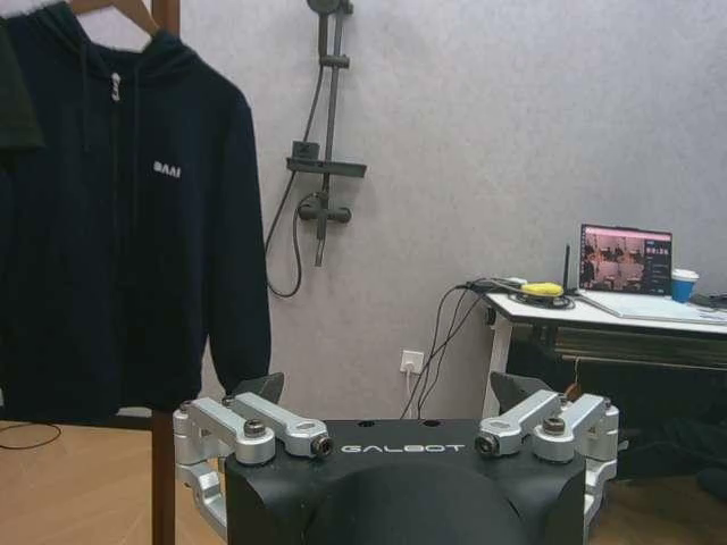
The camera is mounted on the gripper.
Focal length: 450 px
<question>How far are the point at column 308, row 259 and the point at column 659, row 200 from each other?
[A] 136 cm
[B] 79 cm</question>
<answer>[A] 136 cm</answer>
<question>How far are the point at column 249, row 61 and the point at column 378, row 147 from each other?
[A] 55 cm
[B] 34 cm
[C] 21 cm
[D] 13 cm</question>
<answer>[A] 55 cm</answer>
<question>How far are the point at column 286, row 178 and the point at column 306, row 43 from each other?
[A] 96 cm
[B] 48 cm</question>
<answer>[B] 48 cm</answer>
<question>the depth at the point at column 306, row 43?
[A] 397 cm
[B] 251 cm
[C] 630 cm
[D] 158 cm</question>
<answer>[D] 158 cm</answer>
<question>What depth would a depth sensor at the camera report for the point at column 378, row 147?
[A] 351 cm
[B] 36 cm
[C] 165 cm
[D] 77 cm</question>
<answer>[C] 165 cm</answer>
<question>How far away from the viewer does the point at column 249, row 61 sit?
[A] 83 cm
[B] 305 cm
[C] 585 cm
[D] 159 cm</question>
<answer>[D] 159 cm</answer>
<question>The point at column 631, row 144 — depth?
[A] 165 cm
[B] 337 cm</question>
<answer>[A] 165 cm</answer>
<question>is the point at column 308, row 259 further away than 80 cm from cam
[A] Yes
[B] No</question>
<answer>[A] Yes</answer>
